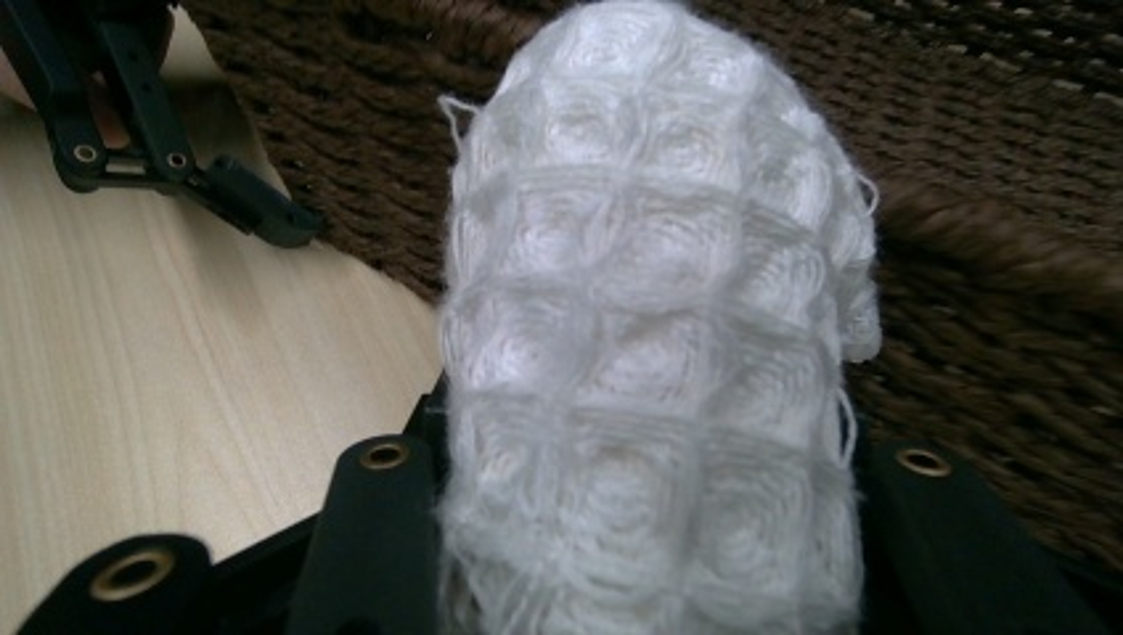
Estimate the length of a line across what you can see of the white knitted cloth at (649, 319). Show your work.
True size ~ 6.1 cm
Endpoints: (443, 317), (875, 322)
Apparent size = sqrt((875 - 443)**2 + (322 - 317)**2) = 432 px
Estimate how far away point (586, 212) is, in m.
0.07
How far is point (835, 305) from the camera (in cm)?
7.1
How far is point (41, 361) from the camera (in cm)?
19.5
